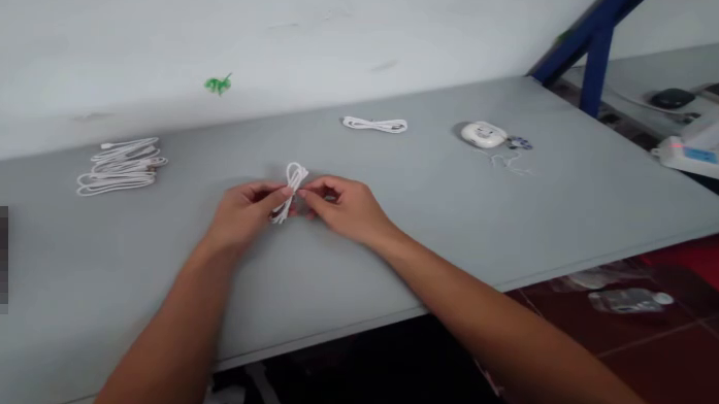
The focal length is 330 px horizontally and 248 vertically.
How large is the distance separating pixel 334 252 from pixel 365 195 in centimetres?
12.8

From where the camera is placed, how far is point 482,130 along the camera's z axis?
0.552 meters

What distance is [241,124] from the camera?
535 millimetres

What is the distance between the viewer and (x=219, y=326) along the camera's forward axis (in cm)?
34.7

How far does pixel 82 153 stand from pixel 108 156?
0.046 metres

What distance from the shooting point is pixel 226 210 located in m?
0.359

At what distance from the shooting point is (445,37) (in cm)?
58.8

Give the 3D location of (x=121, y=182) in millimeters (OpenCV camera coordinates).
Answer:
(-327, -26, 402)

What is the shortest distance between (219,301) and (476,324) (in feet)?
0.799

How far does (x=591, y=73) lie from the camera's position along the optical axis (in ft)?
2.096

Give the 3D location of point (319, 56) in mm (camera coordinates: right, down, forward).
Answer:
(-64, -341, 536)

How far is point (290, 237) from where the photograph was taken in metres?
0.452

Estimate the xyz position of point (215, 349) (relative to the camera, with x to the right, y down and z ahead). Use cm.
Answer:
(-14.0, 18.5, 34.5)

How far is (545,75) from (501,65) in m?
0.089

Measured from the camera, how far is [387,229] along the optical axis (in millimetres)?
397

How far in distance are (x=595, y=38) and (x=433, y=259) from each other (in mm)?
576

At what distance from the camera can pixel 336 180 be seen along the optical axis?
39.4 centimetres
